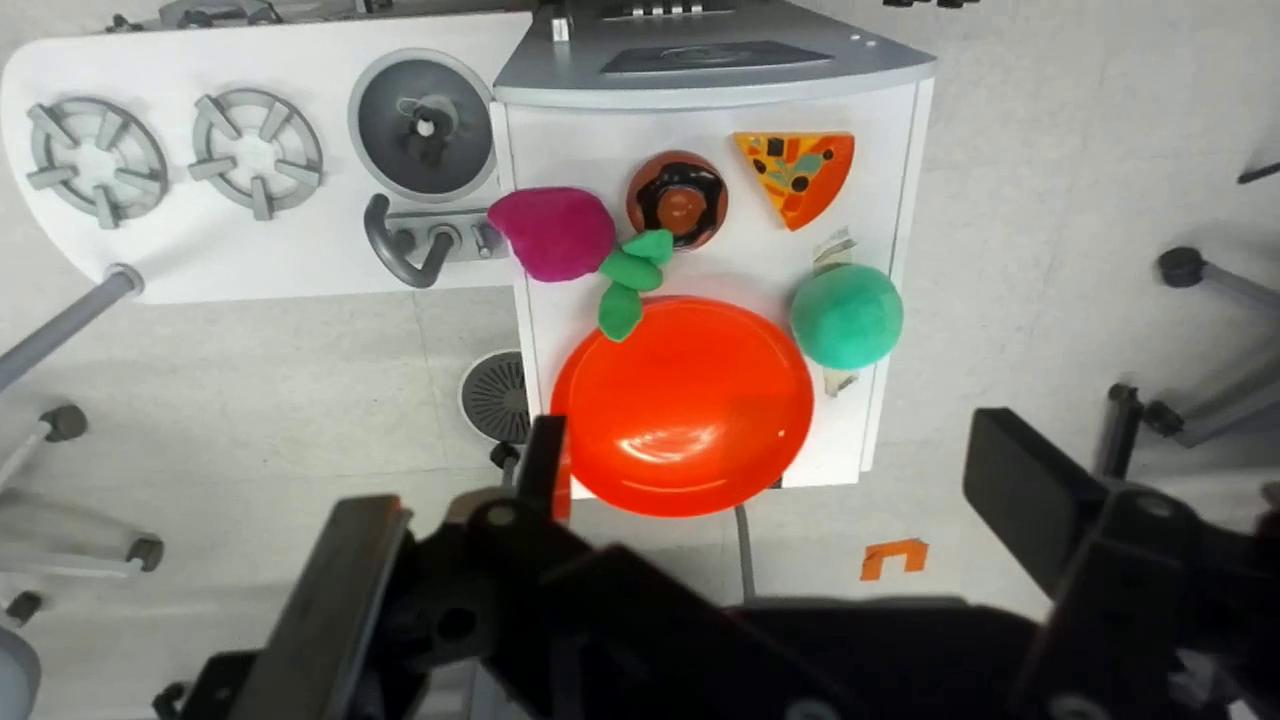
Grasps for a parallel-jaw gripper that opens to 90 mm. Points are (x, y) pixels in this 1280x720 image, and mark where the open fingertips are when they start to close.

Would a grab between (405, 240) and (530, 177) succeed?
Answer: No

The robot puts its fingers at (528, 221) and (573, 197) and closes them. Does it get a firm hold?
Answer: No

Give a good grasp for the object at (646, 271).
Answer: [[564, 284], [605, 178]]

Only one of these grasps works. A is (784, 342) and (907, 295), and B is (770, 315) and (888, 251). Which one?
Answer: A

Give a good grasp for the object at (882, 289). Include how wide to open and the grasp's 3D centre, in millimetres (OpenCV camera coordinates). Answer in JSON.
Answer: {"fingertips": [[783, 350], [907, 275]], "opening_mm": 90, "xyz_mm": [132, -30, 472]}

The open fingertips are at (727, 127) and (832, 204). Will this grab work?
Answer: No

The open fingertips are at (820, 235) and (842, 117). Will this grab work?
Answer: No

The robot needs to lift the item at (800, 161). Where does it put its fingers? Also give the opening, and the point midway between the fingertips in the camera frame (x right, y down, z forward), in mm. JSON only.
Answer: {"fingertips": [[752, 207], [861, 120]], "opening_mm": 80, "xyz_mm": [102, -118, 445]}

